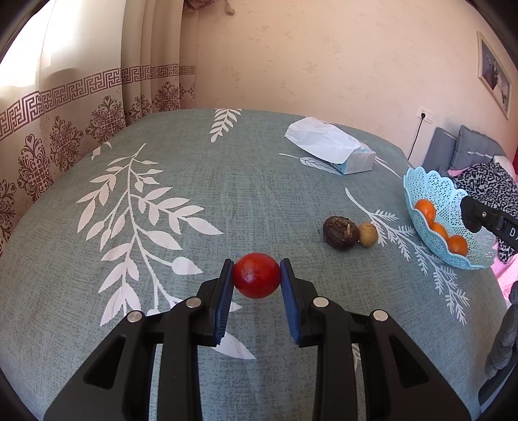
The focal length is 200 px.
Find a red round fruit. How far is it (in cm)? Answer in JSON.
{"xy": [256, 275], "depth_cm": 10.6}
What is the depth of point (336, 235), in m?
0.19
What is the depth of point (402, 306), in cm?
14.3
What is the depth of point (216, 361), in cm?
10.8
